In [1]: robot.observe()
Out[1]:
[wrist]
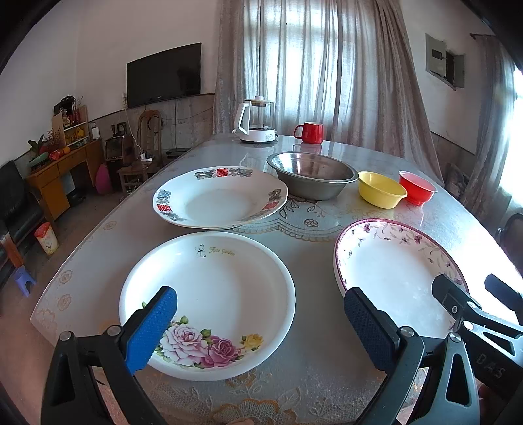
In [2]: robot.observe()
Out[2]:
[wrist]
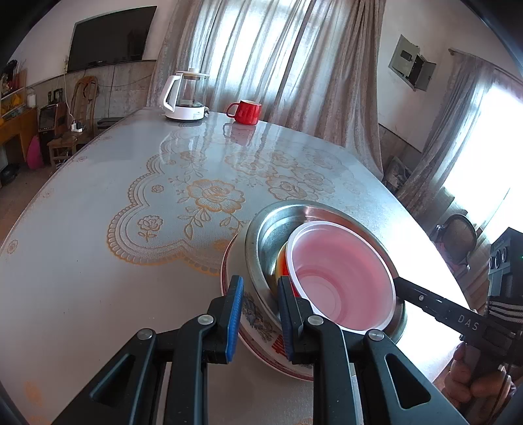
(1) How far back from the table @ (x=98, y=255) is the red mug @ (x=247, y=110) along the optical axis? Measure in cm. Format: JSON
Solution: {"value_cm": 45.4}
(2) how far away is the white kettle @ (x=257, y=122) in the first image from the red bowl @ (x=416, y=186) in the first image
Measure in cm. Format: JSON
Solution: {"value_cm": 56.1}
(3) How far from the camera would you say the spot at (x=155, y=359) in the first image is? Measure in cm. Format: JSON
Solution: {"value_cm": 10.5}
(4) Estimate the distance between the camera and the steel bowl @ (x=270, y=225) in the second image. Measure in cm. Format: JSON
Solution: {"value_cm": 17.0}
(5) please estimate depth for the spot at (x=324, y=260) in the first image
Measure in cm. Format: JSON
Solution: {"value_cm": 22.7}
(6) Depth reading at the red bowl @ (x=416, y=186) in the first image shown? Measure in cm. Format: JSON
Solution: {"value_cm": 34.0}
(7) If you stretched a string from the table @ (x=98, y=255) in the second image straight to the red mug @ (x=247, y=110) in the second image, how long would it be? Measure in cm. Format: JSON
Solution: {"value_cm": 65.0}
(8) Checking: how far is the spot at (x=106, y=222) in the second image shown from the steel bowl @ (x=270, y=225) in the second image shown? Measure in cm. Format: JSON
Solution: {"value_cm": 20.6}
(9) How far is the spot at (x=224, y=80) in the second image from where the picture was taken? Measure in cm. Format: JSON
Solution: {"value_cm": 136.3}
